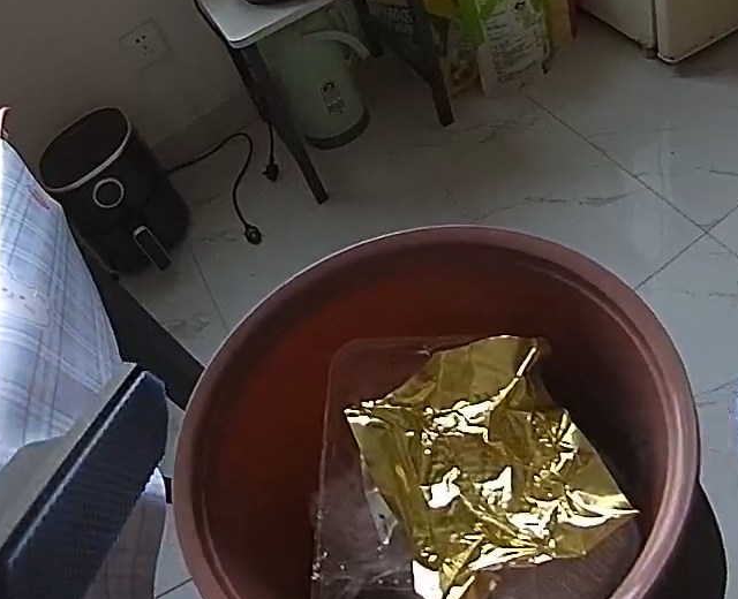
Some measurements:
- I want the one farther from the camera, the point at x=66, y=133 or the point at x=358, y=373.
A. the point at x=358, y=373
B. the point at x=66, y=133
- B.
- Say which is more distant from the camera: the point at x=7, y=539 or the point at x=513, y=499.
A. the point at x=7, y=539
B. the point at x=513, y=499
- B.
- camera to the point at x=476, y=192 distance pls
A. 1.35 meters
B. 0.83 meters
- A.
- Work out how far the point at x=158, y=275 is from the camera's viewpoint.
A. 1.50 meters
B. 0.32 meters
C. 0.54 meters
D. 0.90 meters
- A.
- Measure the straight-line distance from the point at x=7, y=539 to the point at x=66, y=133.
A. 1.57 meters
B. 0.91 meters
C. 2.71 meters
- A.
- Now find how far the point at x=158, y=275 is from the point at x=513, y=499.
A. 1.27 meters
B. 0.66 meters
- A.
